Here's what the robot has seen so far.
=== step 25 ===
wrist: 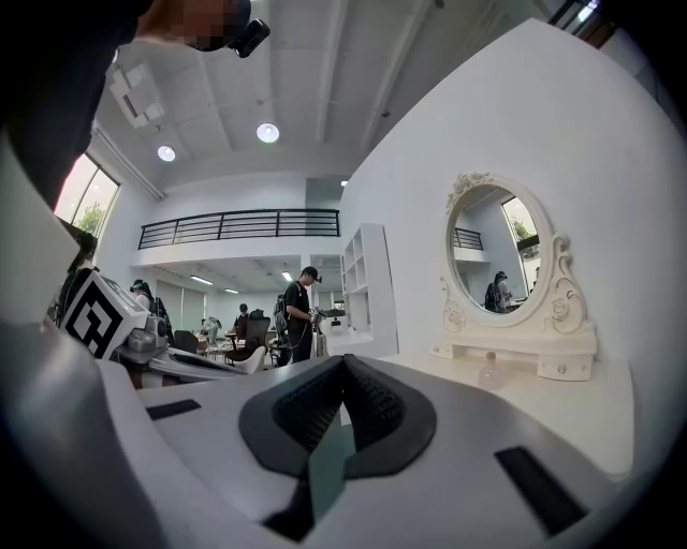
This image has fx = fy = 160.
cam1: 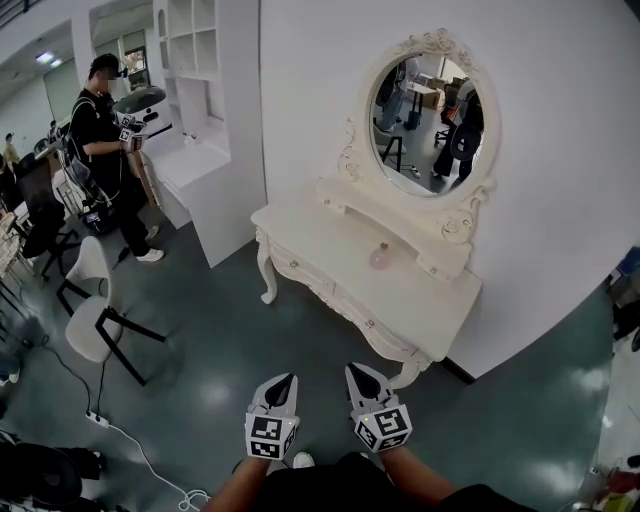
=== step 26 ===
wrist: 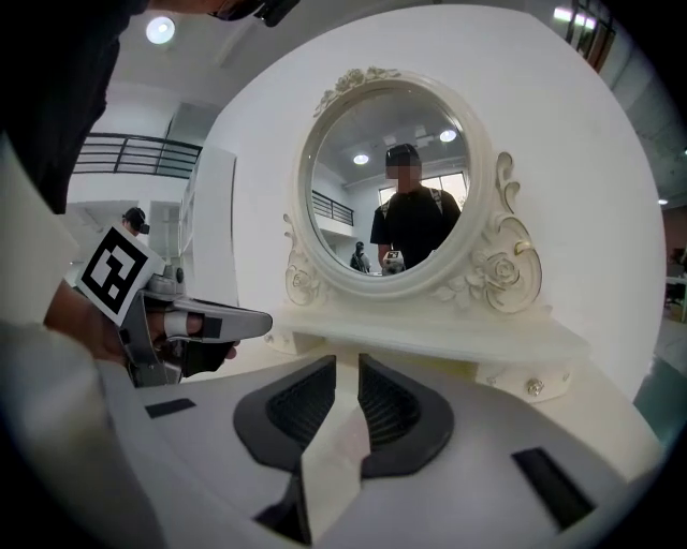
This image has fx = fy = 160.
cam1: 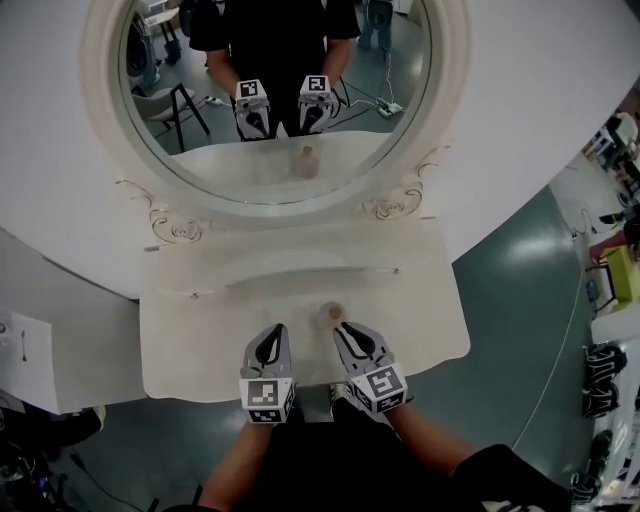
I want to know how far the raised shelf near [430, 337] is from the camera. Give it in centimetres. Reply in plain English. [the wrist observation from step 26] Measured from the camera, the raised shelf near [430, 337] is 24.4 cm away.
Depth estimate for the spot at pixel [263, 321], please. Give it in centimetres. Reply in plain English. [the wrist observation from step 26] From where the picture was taken, the spot at pixel [263, 321] is about 16.2 cm away.
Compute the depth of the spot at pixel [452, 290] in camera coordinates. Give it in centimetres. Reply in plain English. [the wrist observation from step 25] The spot at pixel [452, 290] sits 74.8 cm from the camera.
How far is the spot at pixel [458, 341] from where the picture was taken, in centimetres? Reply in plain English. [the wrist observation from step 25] The camera sees the spot at pixel [458, 341] at a depth of 61.5 cm.
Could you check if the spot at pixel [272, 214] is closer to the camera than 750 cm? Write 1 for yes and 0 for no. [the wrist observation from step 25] 1
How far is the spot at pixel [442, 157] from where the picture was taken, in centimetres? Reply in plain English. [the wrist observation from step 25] The depth of the spot at pixel [442, 157] is 72.9 cm.
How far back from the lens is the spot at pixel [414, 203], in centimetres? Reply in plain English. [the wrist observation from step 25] The estimated depth of the spot at pixel [414, 203] from the camera is 106.7 cm.
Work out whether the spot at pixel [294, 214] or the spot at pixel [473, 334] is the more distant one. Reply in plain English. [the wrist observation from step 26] Of the spot at pixel [294, 214] and the spot at pixel [473, 334], the more distant from the viewpoint is the spot at pixel [294, 214].
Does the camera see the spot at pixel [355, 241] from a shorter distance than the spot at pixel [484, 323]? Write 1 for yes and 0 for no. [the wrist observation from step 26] 0
